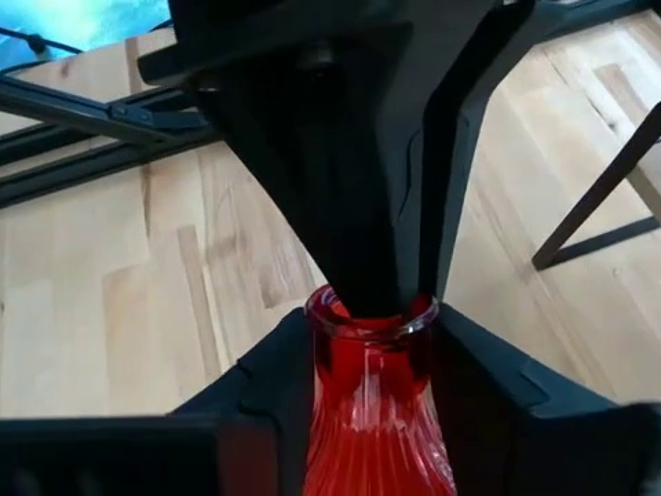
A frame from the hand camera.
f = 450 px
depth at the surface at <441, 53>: 7 cm
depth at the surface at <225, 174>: 42 cm
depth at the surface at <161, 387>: 34 cm
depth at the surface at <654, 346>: 32 cm
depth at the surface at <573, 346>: 32 cm
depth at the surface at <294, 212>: 10 cm
